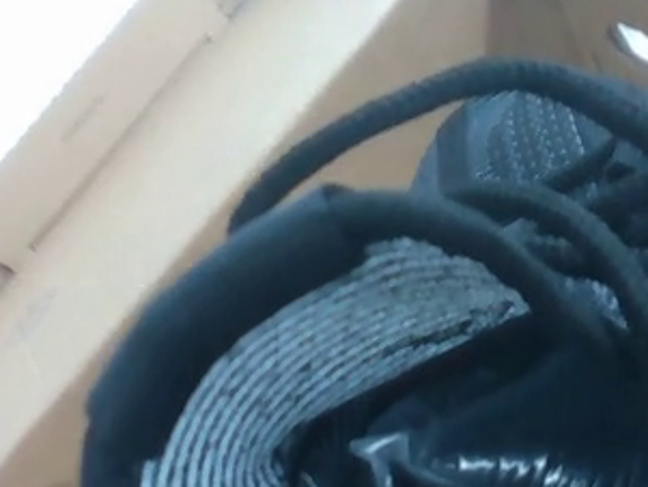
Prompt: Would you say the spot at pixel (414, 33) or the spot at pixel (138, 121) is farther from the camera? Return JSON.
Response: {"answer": "spot at pixel (138, 121)"}

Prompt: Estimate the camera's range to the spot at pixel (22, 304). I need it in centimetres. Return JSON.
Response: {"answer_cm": 60.4}

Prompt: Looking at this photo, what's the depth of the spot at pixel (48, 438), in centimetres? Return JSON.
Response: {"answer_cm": 47.9}

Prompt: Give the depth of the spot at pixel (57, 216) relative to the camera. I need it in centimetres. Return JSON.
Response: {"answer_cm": 66.2}

